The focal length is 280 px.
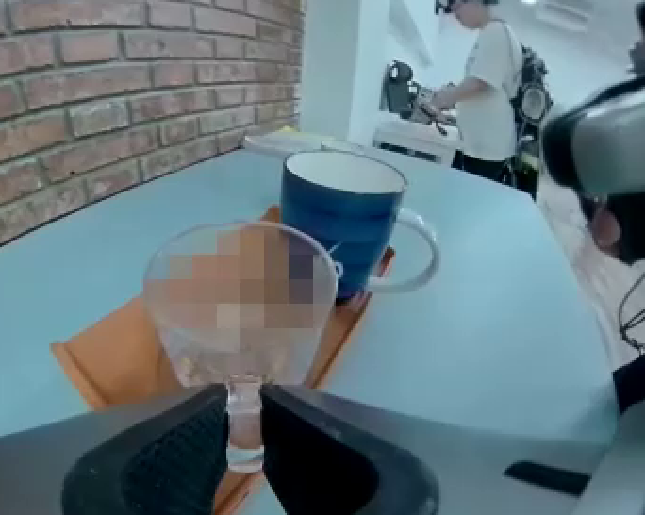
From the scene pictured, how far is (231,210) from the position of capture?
1.422ft

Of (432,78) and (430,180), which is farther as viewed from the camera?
(432,78)

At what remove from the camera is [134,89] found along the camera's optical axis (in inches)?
14.85

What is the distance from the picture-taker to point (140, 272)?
282mm

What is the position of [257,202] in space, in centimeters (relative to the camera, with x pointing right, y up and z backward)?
(-10.7, 9.3, -46.8)

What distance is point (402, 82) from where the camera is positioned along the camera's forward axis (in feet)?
6.875

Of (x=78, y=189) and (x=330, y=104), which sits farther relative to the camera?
(x=330, y=104)

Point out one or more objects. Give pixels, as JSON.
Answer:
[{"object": "glass bowl", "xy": [240, 302]}, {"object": "person", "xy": [485, 83]}]

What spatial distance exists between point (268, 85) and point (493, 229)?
68.5cm

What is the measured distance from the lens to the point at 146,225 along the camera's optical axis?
0.359 m

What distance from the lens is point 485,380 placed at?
10.43 inches

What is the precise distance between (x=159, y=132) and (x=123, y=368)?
0.503m

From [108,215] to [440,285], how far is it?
0.495m

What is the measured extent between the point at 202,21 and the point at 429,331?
26.66 inches

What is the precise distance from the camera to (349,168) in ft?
0.627

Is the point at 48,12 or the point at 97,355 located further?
the point at 48,12

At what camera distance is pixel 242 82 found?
25.18 inches

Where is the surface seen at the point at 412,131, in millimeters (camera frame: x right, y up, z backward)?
(457, 603, -1358)
